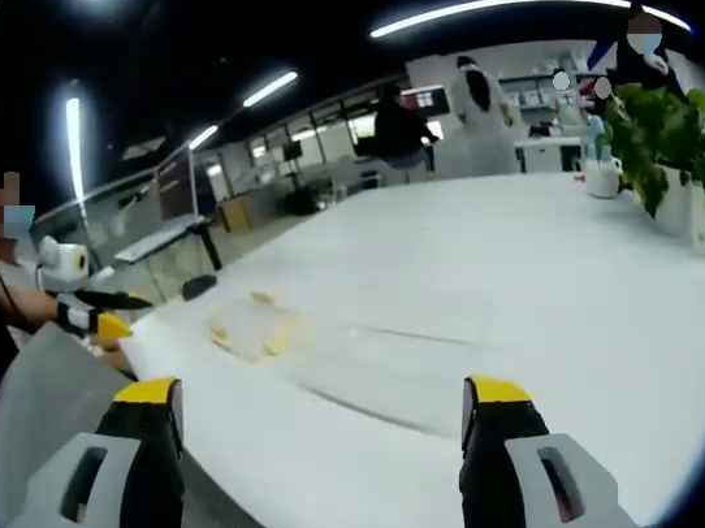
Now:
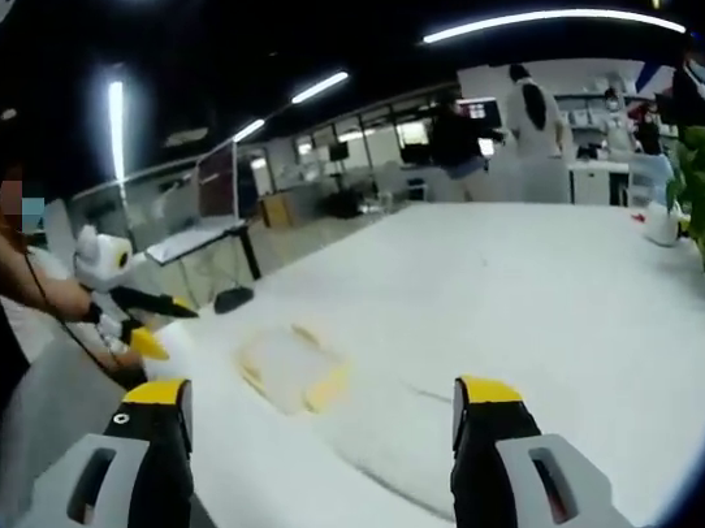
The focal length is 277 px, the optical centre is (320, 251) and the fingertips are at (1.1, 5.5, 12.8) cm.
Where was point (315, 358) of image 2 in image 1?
[275, 316]
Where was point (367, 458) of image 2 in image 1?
[324, 385]
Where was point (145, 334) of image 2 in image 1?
[111, 318]
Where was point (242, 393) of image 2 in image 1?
[210, 352]
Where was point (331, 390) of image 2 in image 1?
[290, 338]
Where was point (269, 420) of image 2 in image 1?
[235, 369]
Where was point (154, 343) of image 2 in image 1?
[121, 324]
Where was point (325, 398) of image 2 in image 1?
[285, 344]
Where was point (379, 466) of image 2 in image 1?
[336, 391]
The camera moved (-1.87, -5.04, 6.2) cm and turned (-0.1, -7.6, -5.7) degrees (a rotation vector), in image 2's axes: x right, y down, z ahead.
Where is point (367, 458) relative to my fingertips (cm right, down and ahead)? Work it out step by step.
Match in image 1: (324, 385)
Lens distortion: too large to triangulate
Estimated depth: about 19.3 cm
Right of the camera: about 4.2 cm
Down from the camera: about 18.4 cm
Offset = (right, down, depth) - fingertips = (4.2, 18.4, 19.3) - (1.1, 5.5, 12.8) = (3.1, 12.9, 6.5) cm
Would closing now pinch that exact spot? no
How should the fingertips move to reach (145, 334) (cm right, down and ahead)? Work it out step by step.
Match in image 1: (111, 318)
Lens distortion: too large to triangulate
Estimated depth: about 25.2 cm
Right of the camera: about -19.5 cm
Down from the camera: about 9.2 cm
Offset = (right, down, depth) - fingertips = (-19.5, 9.2, 25.2) - (1.1, 5.5, 12.8) = (-20.6, 3.7, 12.4) cm
Would closing now pinch that exact spot? no
